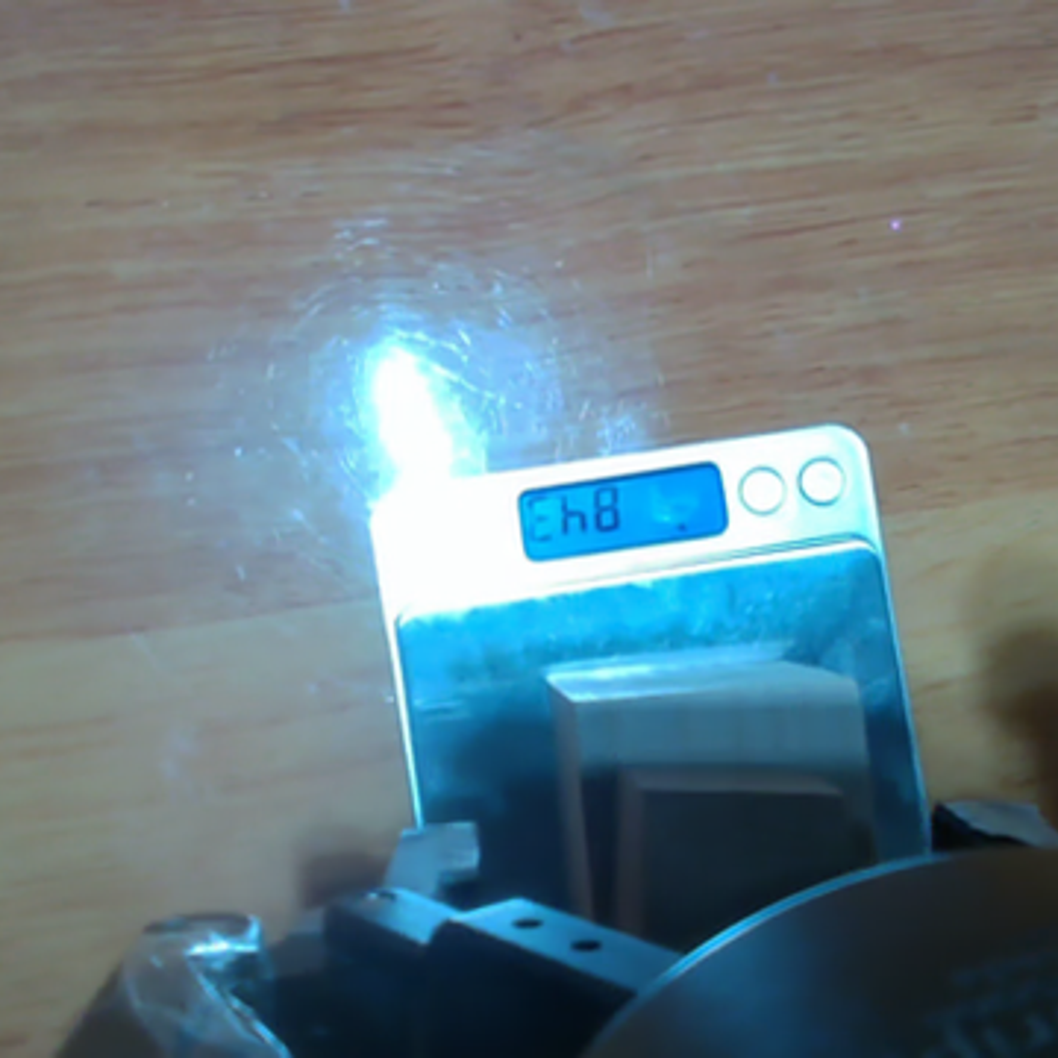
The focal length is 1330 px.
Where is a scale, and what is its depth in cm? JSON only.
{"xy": [642, 606], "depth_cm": 27.5}
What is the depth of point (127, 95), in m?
0.292
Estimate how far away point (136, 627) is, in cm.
28.8
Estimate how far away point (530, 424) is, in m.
0.290
